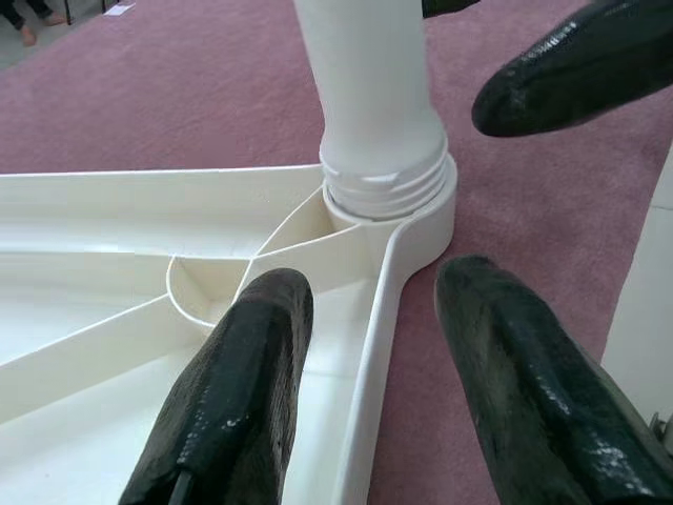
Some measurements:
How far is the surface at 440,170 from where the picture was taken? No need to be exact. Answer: 17 centimeters
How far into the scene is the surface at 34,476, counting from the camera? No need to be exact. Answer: 17 centimeters
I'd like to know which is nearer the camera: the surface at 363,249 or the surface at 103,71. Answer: the surface at 363,249
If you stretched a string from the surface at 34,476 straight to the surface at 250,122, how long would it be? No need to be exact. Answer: 24 centimeters
